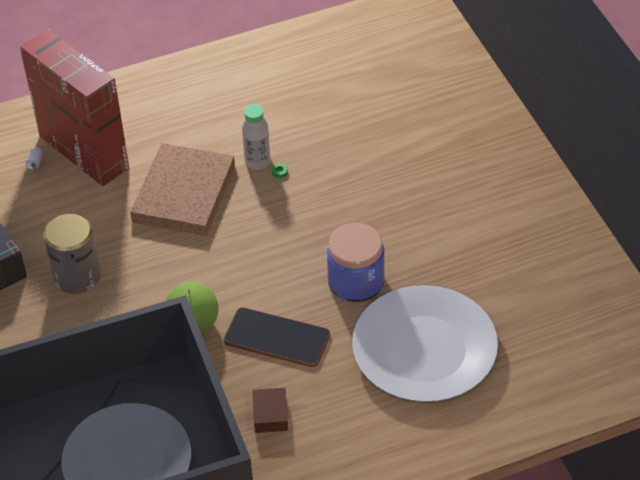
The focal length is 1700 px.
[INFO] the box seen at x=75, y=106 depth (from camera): 2.66 m
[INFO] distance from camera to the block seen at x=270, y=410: 2.44 m
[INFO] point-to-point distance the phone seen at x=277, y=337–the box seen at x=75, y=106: 0.49 m
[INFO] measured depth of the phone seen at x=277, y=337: 2.55 m
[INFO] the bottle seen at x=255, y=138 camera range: 2.73 m
